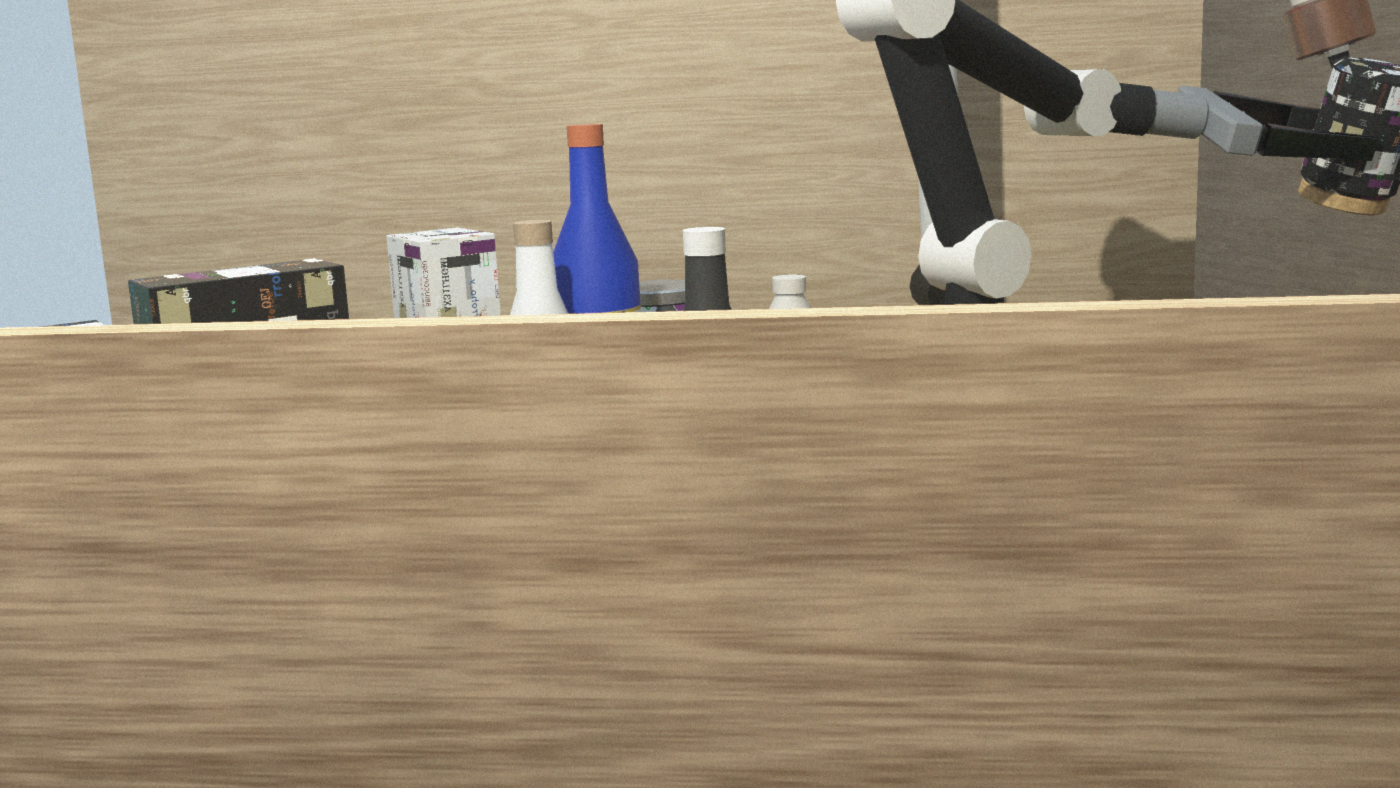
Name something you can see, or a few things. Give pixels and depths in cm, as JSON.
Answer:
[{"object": "jar", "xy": [1360, 112], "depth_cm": 131.5}]

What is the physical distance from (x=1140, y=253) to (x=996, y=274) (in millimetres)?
563

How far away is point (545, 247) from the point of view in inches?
44.09

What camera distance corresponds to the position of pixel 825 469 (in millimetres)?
595

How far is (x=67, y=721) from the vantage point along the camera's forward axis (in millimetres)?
666

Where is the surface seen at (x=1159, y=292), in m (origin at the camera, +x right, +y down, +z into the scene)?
(0.516, -0.114, 1.612)

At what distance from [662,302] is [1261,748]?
84.4cm

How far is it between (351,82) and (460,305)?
0.53 meters

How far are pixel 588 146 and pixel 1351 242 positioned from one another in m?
3.56

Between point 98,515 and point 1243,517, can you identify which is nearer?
point 1243,517

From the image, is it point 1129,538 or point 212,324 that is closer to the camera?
point 1129,538

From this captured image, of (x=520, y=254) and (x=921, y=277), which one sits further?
(x=921, y=277)

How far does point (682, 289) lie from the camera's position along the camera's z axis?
1370 millimetres

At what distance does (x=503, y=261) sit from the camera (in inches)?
66.76

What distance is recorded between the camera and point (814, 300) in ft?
5.45

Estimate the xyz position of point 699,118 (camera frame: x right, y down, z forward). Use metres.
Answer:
(-0.001, -0.313, 1.630)

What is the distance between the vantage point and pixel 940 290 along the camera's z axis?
1.44 m

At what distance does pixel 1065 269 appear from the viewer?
1.62m
